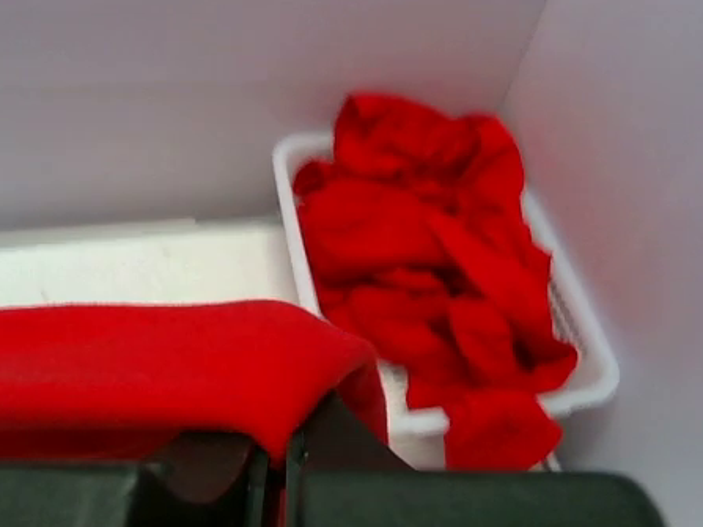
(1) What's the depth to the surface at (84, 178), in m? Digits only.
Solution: 0.646
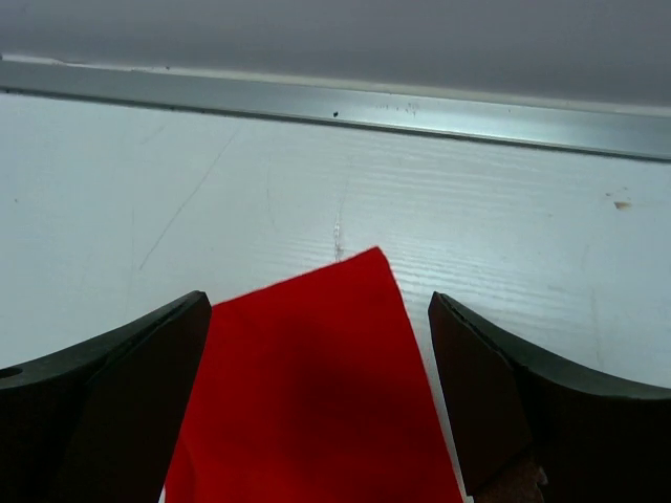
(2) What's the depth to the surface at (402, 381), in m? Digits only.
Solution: 0.194
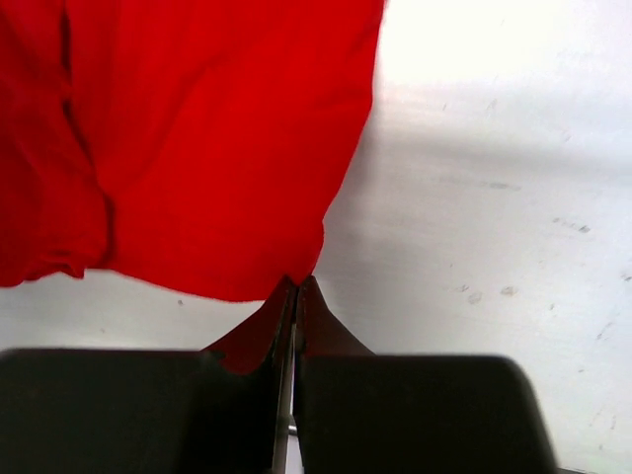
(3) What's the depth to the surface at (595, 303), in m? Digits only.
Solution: 0.179
